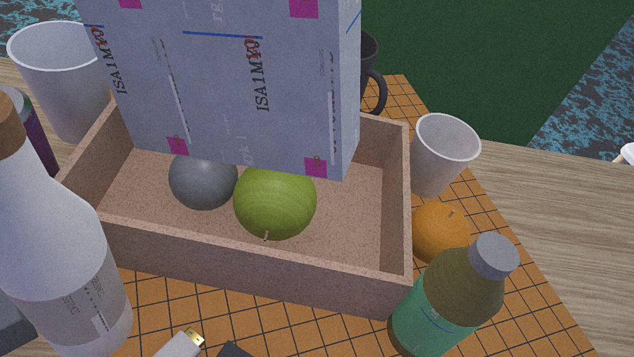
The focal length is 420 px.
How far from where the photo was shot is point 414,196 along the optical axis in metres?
0.50

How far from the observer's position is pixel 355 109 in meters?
0.35

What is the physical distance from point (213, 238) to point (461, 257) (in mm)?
187

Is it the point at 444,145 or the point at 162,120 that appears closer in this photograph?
the point at 162,120

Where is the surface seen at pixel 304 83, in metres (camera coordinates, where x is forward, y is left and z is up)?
(0.293, 0.009, 0.067)

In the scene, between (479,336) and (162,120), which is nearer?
(162,120)

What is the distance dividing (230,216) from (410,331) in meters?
0.21

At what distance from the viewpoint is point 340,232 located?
44.0 cm

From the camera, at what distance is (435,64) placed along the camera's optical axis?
0.89m

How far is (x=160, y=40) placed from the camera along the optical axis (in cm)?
30.7

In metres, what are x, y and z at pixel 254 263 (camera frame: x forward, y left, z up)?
(0.337, 0.051, -0.069)

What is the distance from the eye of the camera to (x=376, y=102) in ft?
1.97

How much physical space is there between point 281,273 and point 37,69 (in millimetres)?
278

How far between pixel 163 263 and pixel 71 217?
0.14 meters

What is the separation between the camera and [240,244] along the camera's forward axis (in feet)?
1.07

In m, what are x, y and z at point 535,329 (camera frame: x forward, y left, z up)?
(0.413, -0.218, -0.149)

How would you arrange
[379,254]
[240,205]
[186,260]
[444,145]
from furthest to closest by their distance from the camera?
[444,145], [379,254], [240,205], [186,260]

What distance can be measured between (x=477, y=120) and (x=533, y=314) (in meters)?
0.67

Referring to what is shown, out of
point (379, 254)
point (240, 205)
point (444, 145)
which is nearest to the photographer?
point (240, 205)

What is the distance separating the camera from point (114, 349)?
32.8cm

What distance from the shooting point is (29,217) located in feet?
0.66

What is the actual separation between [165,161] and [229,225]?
0.11 meters
